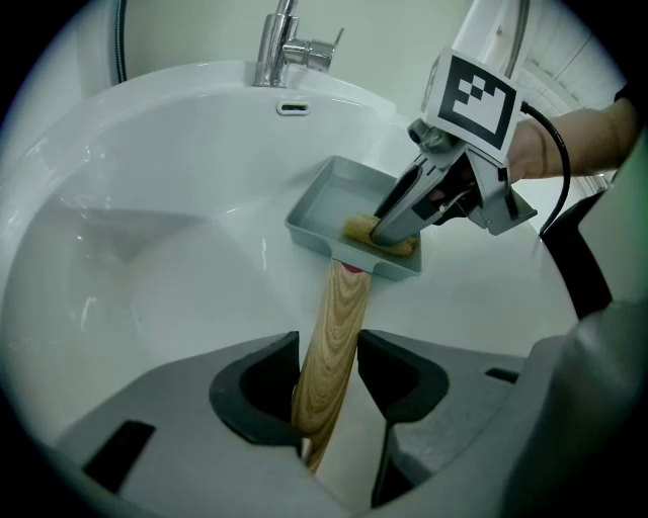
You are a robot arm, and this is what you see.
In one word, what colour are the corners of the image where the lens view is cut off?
Black
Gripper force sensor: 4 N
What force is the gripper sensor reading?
The gripper force sensor reads 4 N.
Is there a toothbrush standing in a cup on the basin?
No, there is no toothbrush or cup on the basin.
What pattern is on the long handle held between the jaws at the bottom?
It has a wood grain pattern of light and darker brown lines.
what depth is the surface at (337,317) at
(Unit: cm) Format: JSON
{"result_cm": 10.3}
